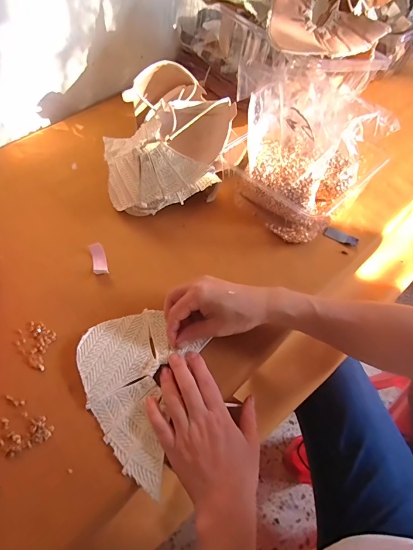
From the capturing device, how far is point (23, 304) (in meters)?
0.43

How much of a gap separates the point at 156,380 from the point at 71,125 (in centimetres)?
53.1

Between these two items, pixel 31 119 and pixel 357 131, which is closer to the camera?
pixel 357 131

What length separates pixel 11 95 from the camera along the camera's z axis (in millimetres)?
584

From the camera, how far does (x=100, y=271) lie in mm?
452

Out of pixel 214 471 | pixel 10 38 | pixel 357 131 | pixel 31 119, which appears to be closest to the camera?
pixel 214 471

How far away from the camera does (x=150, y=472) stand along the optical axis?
1.093 feet

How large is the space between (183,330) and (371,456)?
31.6cm

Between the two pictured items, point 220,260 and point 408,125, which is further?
point 408,125

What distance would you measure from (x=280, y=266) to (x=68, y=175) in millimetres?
388

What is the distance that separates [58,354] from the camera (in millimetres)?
400

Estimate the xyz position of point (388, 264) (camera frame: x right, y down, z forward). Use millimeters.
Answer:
(342, -20, 607)

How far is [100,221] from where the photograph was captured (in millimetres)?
501

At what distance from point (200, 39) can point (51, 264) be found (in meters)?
0.53

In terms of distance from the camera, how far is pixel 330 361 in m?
0.49

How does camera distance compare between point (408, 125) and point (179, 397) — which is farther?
point (408, 125)

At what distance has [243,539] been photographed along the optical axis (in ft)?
0.93

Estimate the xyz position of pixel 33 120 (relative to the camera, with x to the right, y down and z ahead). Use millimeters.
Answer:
(-335, -301, 634)

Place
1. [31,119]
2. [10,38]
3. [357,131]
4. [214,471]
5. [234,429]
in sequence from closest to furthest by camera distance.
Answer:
[214,471] < [234,429] < [357,131] < [10,38] < [31,119]

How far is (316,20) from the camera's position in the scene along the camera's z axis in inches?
19.91

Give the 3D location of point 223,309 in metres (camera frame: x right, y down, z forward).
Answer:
(0.018, 0.038, 0.359)

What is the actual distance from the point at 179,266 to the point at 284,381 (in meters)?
0.24

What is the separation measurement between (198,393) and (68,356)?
0.17 metres
